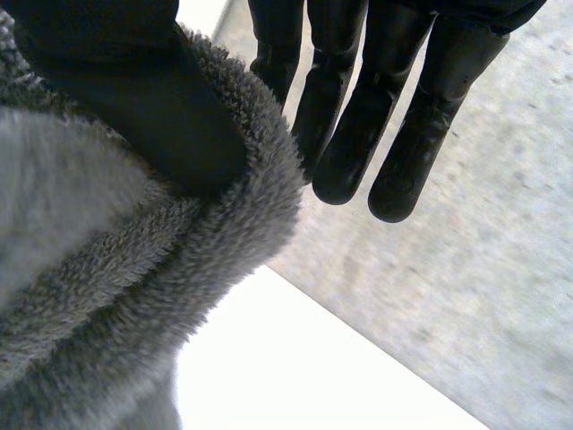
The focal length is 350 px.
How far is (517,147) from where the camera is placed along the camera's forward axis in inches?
23.60

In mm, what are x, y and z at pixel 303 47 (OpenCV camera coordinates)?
(47, -371, 794)

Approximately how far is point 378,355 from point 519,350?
0.767 feet

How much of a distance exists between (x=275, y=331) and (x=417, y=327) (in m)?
0.274

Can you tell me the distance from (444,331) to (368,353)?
14.3 cm

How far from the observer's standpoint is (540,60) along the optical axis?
589 millimetres

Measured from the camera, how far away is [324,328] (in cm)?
66.9

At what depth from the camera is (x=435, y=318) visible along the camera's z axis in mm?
647

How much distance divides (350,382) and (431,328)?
19.9 cm

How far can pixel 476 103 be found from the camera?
2.071 feet

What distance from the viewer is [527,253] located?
586mm

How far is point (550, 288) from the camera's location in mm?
570

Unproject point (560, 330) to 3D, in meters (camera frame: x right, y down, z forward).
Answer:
(0.446, 0.190, 0.562)

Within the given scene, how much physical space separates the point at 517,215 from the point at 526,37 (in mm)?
307

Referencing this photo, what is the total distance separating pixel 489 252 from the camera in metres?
0.612

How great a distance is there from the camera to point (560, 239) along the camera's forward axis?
0.567m

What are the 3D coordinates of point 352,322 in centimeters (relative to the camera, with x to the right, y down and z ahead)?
(14.0, 22.5, 71.5)

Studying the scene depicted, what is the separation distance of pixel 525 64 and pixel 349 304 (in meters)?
0.537

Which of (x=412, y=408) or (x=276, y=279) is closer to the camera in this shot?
(x=412, y=408)
